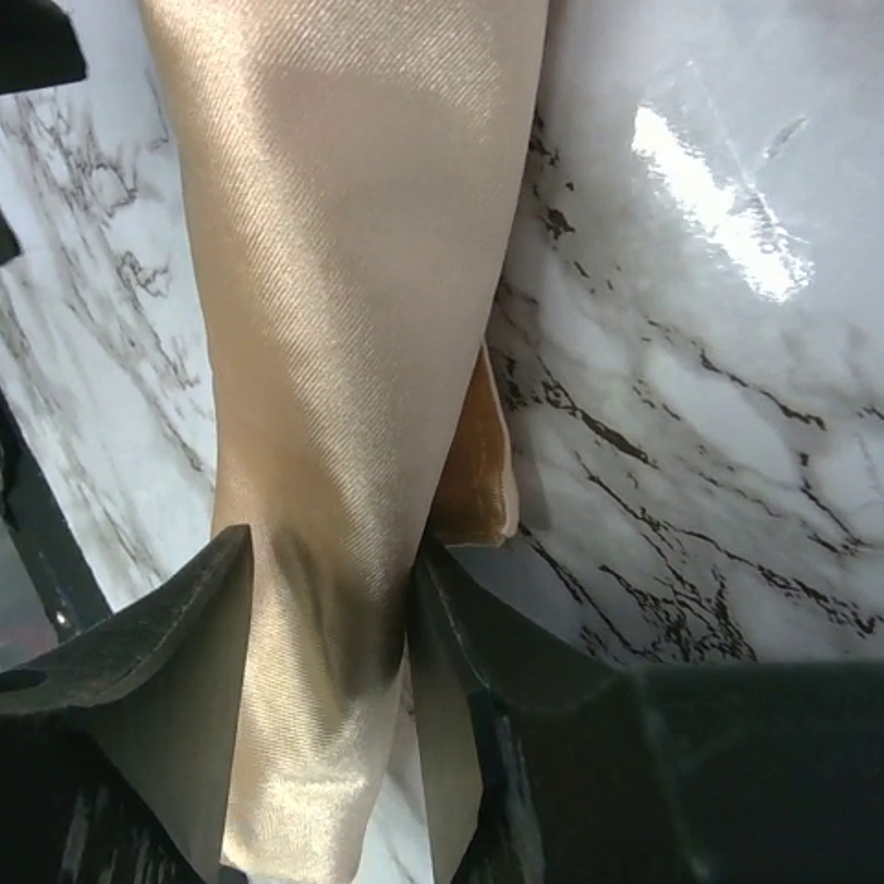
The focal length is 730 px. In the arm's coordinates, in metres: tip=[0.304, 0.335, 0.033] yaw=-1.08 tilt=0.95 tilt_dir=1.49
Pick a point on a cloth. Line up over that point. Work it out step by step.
Cloth: pixel (354, 133)
Where the gripper would land: (385, 515)
Error right in the image ≈ 0.029 m (as if seen from straight overhead; perspective puts the point's pixel left of the landing spot)
Error up in the image ≈ 0.078 m
Image right, in the arm's axes = (cos(yaw), sin(yaw)) = (cos(-1.08), sin(-1.08)) = (0.471, -0.882)
Image up, in the arm's axes = (-sin(yaw), cos(yaw)) = (0.882, 0.471)
Move = error right × image right + error up × image up = 0.029 × (0.471, -0.882) + 0.078 × (0.882, 0.471) = (0.082, 0.011) m
New position = tip + move = (0.304, 0.335) + (0.082, 0.011) = (0.386, 0.346) m
Distance to move = √(0.082² + 0.011²) = 0.083 m
Lined up before the move (within 0.02 m)? 0.083 ≥ 0.02, so no
